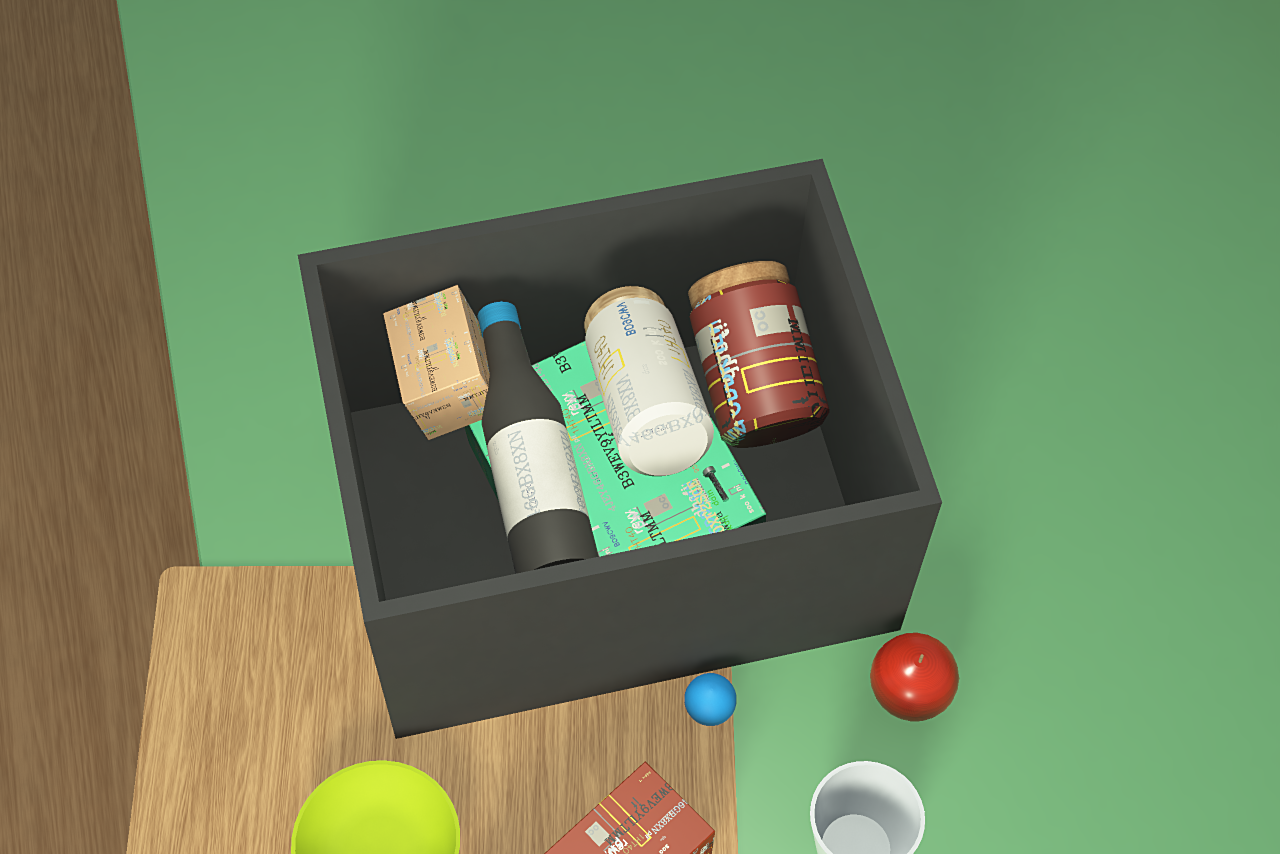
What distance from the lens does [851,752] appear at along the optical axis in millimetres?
1480

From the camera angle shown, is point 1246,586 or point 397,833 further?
point 1246,586

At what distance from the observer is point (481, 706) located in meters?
1.462

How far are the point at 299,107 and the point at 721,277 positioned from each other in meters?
0.529

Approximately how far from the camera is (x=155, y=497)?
2.302 m

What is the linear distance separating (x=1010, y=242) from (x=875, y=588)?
418 mm

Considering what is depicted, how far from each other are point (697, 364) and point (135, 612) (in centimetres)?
89.9

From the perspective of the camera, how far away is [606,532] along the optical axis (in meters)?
1.430

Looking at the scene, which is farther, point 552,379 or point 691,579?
point 552,379

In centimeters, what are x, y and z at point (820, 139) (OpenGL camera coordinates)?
(16.3, 26.0, -176.5)

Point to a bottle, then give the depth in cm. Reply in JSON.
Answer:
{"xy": [530, 453], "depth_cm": 138.5}

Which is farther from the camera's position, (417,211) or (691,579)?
(417,211)

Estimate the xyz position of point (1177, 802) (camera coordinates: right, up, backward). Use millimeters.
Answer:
(403, -282, -1464)

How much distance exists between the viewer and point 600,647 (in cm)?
141.7

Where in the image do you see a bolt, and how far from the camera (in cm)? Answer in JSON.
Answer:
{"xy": [715, 482], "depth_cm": 143.6}

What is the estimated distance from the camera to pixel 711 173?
174.5 cm

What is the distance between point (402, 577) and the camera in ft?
5.056

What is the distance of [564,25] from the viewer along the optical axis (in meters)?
1.826

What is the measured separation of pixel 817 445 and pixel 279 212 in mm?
519
